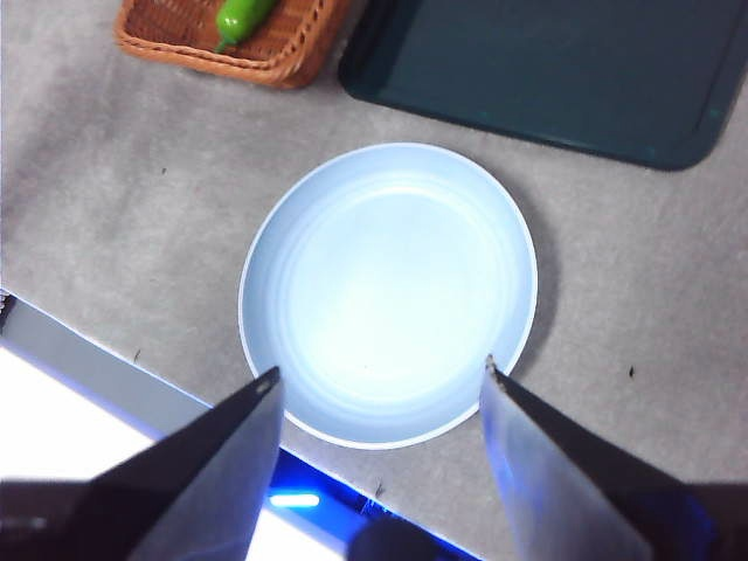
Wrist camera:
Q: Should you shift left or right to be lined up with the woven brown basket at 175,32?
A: left
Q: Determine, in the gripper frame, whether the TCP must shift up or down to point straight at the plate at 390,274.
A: down
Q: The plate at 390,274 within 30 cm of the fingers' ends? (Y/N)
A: Y
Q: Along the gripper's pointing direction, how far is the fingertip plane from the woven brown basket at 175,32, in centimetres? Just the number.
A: 39.3
